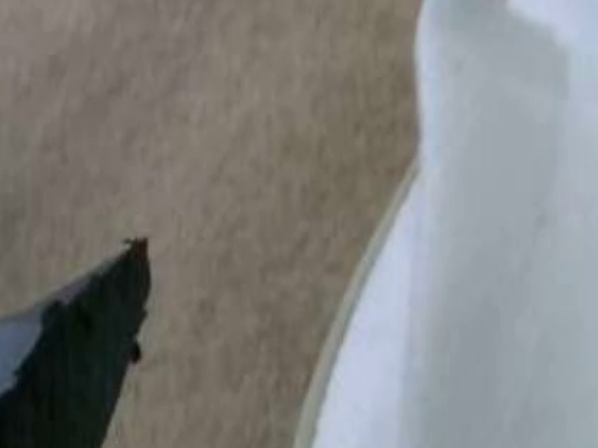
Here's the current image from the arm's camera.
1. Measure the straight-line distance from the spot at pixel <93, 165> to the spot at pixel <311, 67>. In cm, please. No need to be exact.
Roughly 10 cm.
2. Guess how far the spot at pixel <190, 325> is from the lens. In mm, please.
Roughly 219 mm.
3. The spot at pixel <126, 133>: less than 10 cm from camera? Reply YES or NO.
NO.
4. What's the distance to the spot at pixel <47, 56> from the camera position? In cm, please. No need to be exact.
Roughly 35 cm.
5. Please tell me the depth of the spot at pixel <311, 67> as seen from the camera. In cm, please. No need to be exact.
Roughly 25 cm.
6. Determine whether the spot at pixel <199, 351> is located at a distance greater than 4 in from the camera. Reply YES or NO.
YES.
